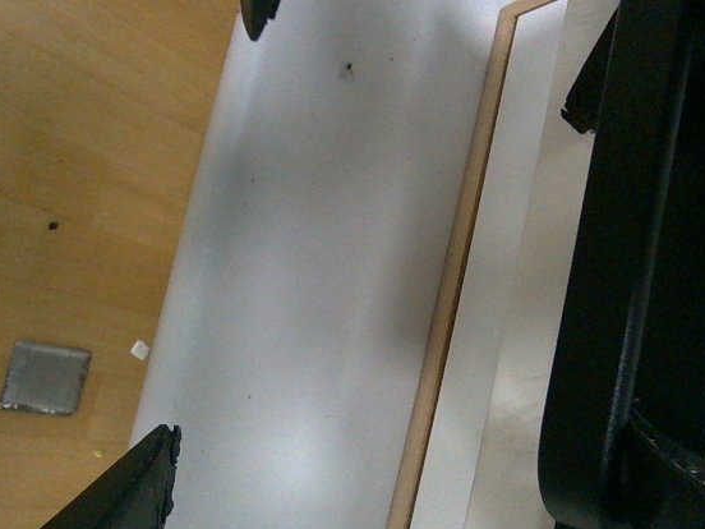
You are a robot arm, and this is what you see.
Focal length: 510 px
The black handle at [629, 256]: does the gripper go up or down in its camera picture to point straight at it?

Up

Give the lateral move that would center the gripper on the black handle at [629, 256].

Right: 0.047 metres

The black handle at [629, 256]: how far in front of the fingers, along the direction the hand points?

0.008 metres

